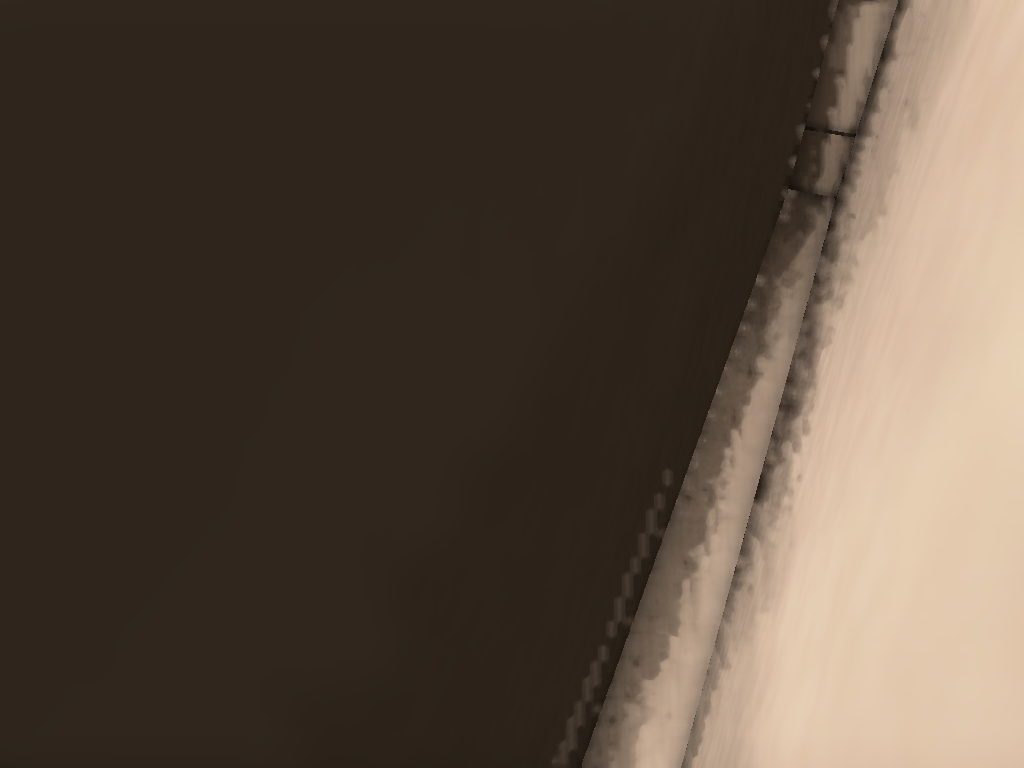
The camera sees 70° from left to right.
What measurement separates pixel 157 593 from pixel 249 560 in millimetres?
25

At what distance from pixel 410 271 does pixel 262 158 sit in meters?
0.062

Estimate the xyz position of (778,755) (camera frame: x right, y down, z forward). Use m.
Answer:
(0.098, 0.137, 0.271)

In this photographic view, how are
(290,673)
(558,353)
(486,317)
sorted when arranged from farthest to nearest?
(558,353) → (486,317) → (290,673)

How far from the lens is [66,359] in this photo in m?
0.101

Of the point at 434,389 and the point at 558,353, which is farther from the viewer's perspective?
the point at 558,353

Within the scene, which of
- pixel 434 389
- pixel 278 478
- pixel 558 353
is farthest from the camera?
pixel 558 353

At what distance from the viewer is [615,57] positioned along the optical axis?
0.289m

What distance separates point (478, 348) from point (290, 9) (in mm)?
131

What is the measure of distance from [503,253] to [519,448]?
0.105 m

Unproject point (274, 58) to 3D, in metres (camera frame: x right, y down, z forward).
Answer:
(-0.039, -0.053, 0.121)

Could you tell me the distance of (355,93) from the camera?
0.143 meters

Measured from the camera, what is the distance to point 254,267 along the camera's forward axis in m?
0.131

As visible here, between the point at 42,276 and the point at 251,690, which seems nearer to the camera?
the point at 42,276

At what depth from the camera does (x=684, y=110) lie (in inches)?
17.35

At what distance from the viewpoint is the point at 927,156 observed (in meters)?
0.358

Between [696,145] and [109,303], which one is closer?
[109,303]

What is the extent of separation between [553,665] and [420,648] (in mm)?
327

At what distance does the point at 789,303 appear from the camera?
175.6 centimetres

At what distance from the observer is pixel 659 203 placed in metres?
0.449

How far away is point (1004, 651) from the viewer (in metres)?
0.107

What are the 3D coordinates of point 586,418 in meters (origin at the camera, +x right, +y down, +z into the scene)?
(0.043, 0.020, 0.426)

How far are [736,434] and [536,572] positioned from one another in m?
1.143
